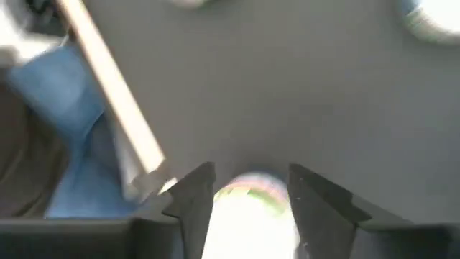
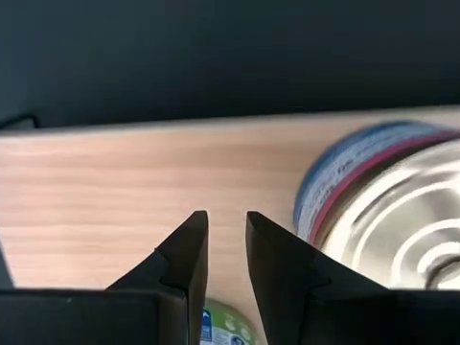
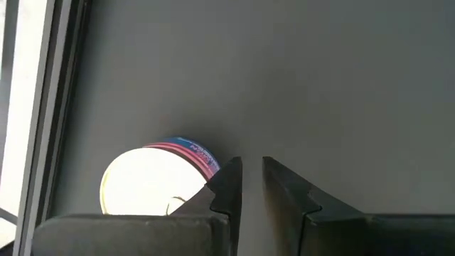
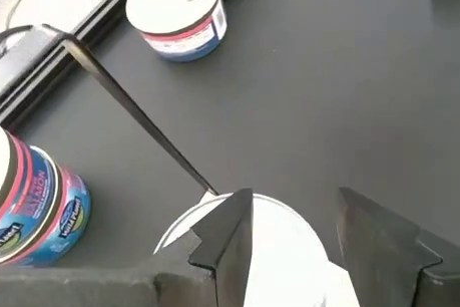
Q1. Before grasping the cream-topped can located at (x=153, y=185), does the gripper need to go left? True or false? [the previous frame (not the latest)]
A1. True.

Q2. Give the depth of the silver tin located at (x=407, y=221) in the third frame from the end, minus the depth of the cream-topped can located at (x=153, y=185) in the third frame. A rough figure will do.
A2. -6 cm.

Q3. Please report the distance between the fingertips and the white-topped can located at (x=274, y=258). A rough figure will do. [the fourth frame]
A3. About 3 cm.

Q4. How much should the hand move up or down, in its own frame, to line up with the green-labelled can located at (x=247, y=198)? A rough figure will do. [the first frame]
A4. 6 cm down.

